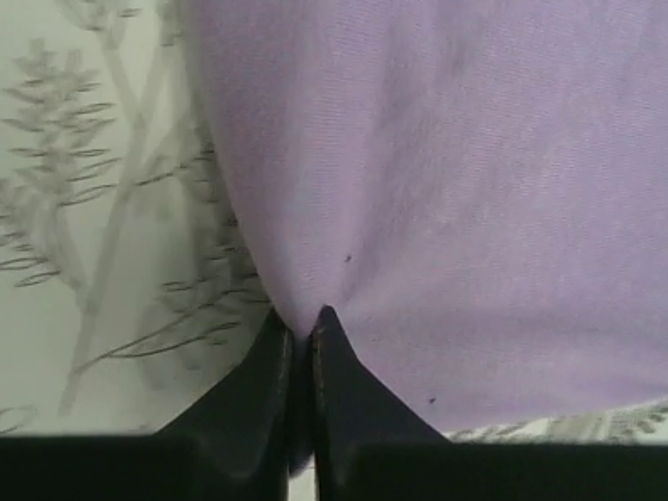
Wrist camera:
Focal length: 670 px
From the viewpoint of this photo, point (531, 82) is 15.5 centimetres away.
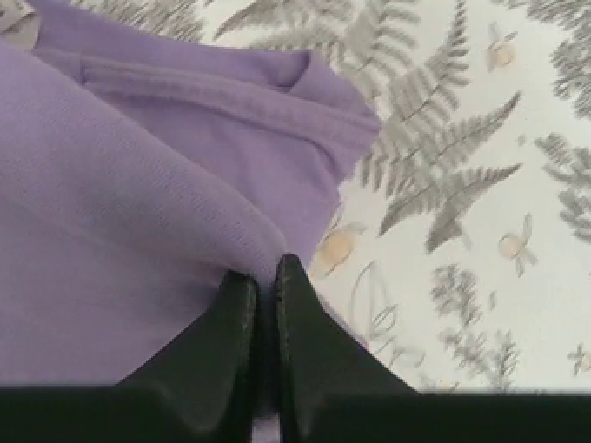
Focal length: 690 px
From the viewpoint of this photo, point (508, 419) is 3.4 centimetres away.
